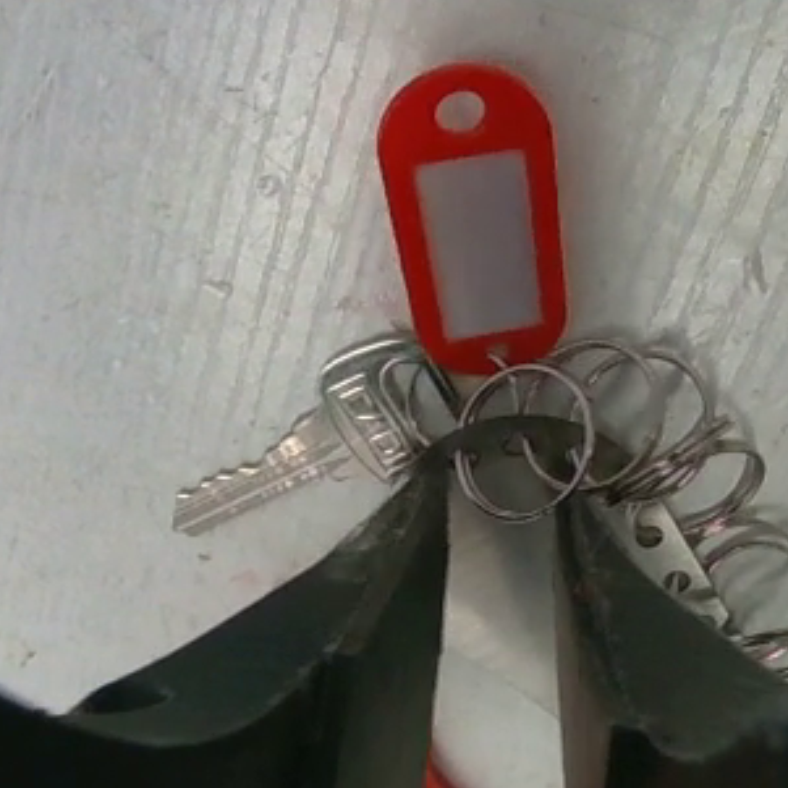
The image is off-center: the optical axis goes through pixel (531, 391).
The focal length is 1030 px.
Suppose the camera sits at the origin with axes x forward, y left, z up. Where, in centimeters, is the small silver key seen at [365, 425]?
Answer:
(15.8, 2.5, -0.5)
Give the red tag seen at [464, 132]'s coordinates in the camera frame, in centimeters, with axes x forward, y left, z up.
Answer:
(13.6, 0.9, 3.4)
